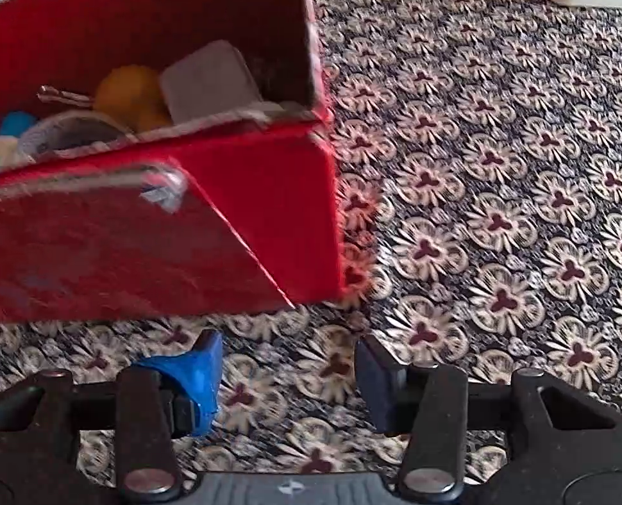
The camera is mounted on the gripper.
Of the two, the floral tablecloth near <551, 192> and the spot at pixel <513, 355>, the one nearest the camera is the spot at pixel <513, 355>.
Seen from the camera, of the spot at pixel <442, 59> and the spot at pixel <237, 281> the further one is the spot at pixel <442, 59>.
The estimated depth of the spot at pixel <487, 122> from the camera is 31.3 cm.
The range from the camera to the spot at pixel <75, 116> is 23.2 cm.
